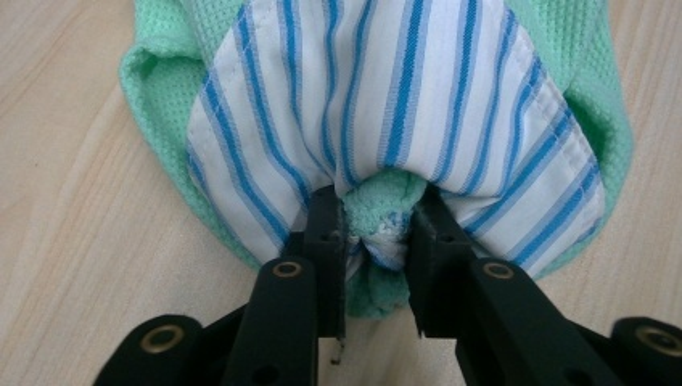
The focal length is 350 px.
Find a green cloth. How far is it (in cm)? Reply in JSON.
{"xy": [578, 47], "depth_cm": 9.4}
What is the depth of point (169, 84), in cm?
10.1
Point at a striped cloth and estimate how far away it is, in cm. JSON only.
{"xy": [365, 98], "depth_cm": 7.5}
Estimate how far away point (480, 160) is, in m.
0.079
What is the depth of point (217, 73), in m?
0.086
